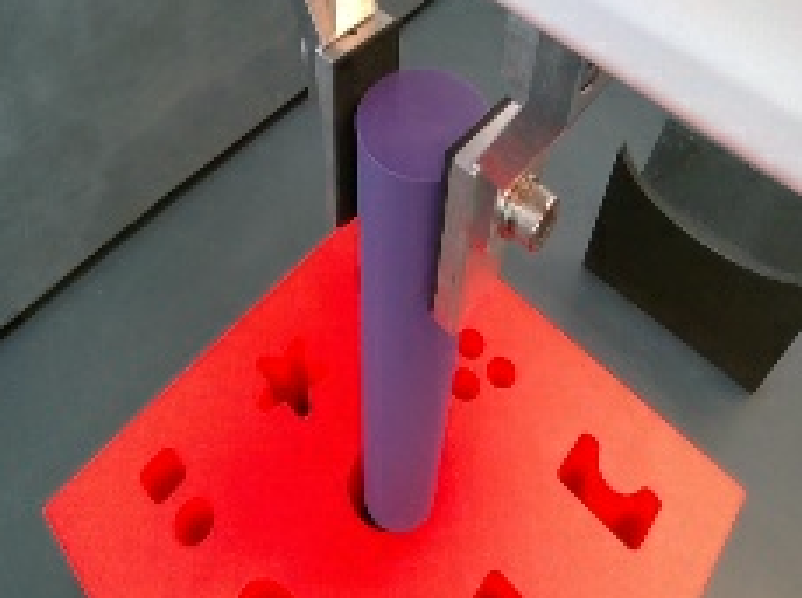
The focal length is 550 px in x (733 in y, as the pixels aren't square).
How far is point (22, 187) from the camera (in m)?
0.35
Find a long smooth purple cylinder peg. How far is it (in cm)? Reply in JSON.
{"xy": [408, 124], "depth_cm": 12.9}
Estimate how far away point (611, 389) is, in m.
0.27
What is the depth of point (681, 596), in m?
0.23
